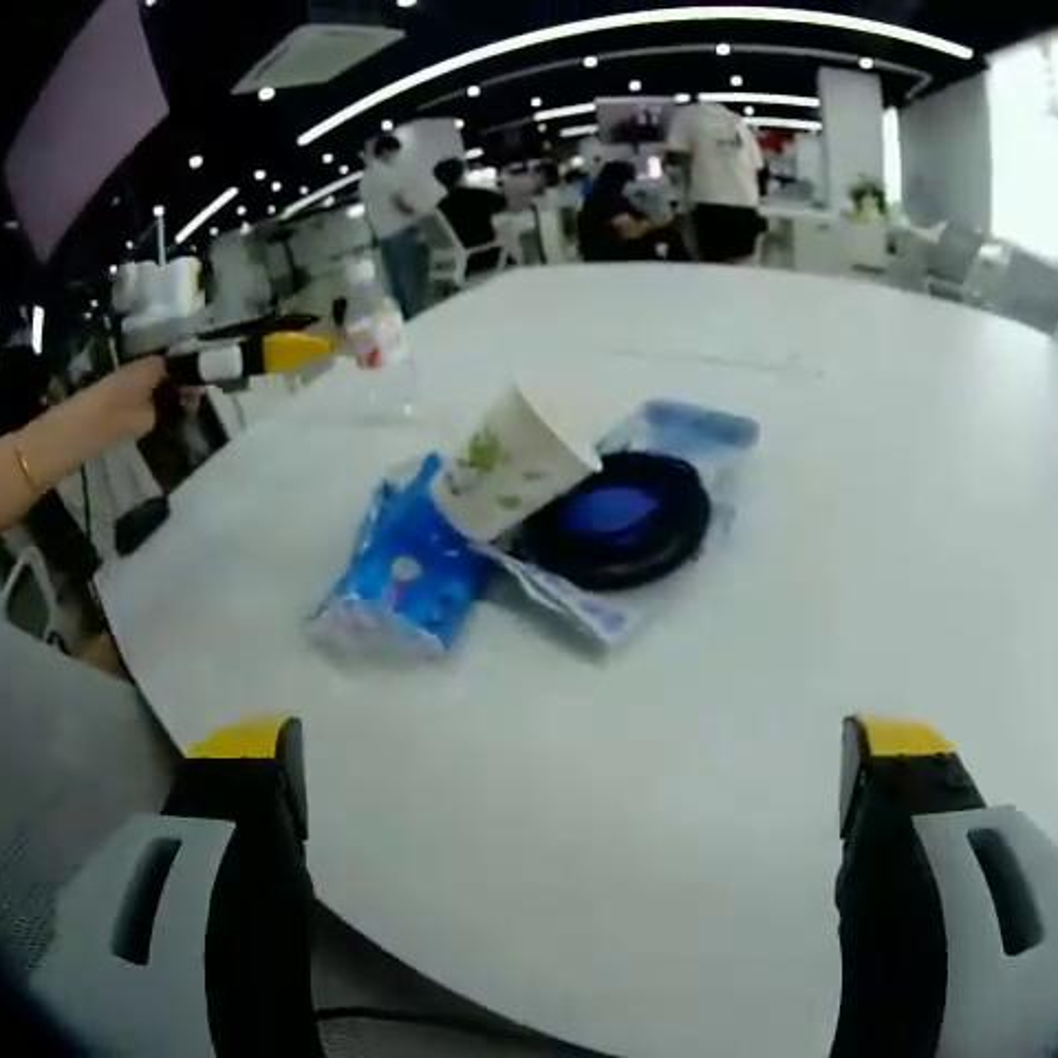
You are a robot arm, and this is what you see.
From the image, the width of the paper cup is estimated at 2 in.
The distance from the camera to the paper cup is 9 in.
